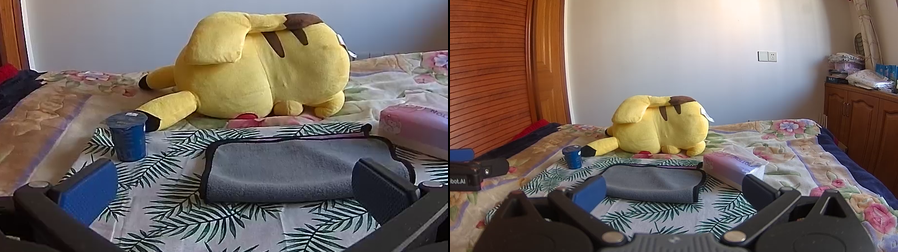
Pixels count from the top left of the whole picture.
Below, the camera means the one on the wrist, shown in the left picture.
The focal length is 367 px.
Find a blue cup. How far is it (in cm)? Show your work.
Pixel: (127, 137)
Opposite edges: (110, 138), (145, 136)
Size in pixels = sqrt((145 - 110)^2 + (138 - 136)^2) = 35 px
Real size: about 5.5 cm
Depth = focal length * real size / size in pixels = 367 * 5.5 / 35 = 57.7 cm
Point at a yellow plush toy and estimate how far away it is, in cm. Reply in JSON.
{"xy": [263, 71], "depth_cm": 75.3}
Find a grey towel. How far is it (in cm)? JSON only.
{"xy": [293, 169], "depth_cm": 50.3}
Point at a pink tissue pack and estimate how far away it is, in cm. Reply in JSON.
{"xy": [425, 130], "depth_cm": 52.4}
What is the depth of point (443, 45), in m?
1.766
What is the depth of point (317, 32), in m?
0.774
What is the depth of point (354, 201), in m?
0.432
